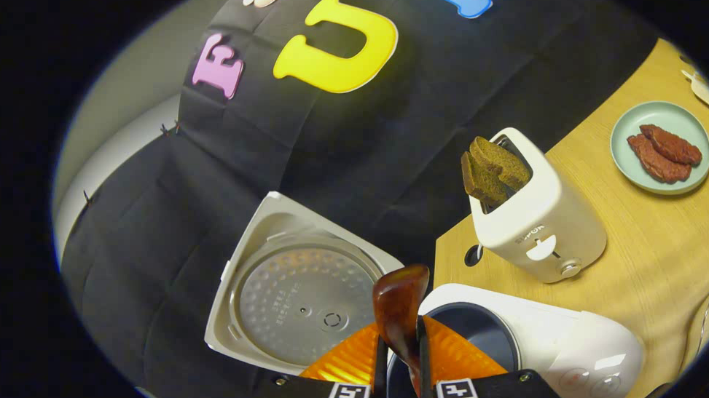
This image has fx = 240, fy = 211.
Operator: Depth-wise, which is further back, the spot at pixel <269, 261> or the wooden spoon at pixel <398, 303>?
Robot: The spot at pixel <269, 261>.
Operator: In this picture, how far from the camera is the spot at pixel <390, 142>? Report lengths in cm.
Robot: 59.9cm.
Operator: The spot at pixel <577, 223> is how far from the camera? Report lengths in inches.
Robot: 6.5in.
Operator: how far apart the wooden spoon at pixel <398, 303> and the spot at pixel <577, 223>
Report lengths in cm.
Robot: 23.0cm.
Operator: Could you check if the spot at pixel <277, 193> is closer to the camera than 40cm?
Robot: Yes.
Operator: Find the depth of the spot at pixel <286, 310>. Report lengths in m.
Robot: 0.236m.
